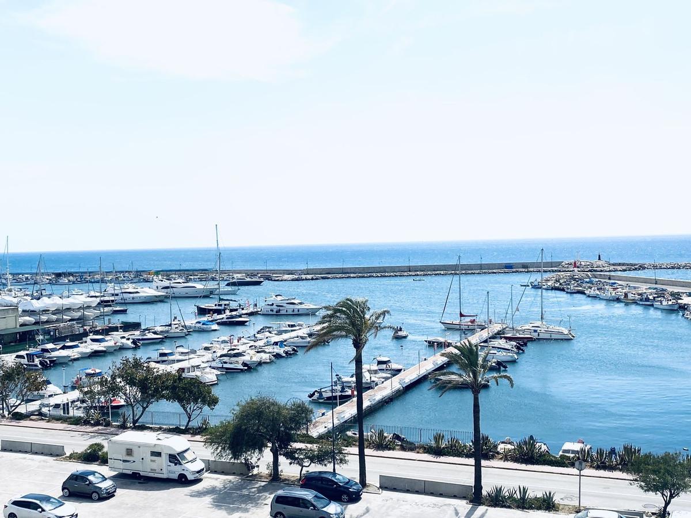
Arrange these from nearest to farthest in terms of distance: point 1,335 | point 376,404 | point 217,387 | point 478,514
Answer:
point 478,514, point 376,404, point 217,387, point 1,335

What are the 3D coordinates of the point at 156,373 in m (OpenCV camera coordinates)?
(-11.54, 7.03, 38.31)

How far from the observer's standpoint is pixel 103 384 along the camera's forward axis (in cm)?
3891

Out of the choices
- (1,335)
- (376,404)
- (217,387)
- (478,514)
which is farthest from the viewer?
(1,335)

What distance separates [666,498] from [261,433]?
1595 cm

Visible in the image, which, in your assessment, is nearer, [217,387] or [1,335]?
[217,387]

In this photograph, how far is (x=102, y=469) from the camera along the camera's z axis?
29.1 metres

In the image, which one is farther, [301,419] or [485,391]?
[485,391]

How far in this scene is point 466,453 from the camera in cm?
3177

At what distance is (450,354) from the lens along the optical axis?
26547 millimetres

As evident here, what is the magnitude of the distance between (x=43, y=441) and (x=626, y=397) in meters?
44.9

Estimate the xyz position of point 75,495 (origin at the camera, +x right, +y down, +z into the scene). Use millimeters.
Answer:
(-11061, 9716, 25672)

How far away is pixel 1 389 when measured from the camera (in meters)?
41.7

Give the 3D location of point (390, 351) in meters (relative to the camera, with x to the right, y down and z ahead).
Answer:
(5.52, 11.29, 76.50)

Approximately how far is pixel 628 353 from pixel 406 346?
85.7 ft

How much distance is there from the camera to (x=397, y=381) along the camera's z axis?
185 feet

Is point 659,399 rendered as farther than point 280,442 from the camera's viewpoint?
Yes

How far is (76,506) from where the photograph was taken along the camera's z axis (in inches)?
968

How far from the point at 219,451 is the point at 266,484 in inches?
126

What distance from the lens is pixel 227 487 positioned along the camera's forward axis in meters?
26.7

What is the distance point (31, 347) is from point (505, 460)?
210 ft

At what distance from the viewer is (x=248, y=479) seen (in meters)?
27.7

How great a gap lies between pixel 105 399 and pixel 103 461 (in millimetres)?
17418
